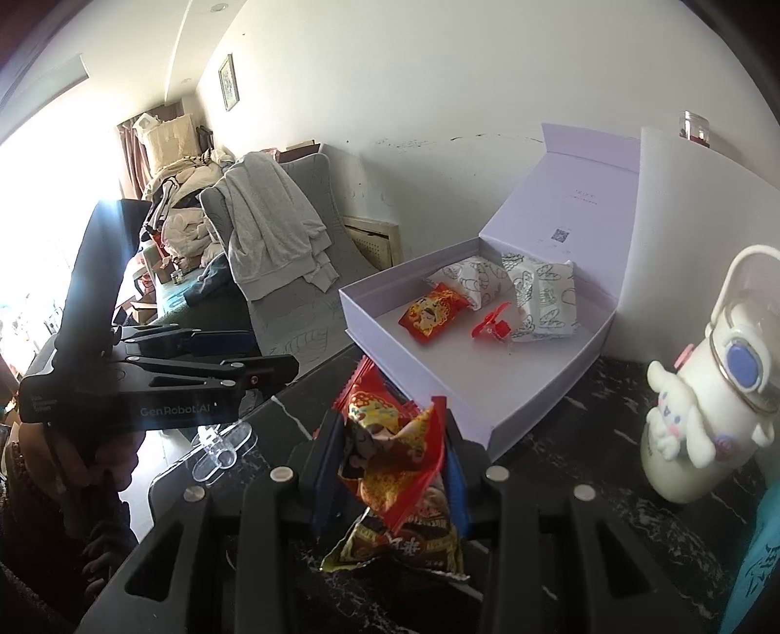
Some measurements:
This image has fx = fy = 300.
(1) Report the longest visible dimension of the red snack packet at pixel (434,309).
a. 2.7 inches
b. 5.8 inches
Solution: a
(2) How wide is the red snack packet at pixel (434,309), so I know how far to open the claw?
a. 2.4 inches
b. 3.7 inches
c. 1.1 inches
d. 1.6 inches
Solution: d
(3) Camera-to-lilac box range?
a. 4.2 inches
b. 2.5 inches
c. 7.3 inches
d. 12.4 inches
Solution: d
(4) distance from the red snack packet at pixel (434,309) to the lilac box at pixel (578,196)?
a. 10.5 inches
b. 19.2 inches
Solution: a
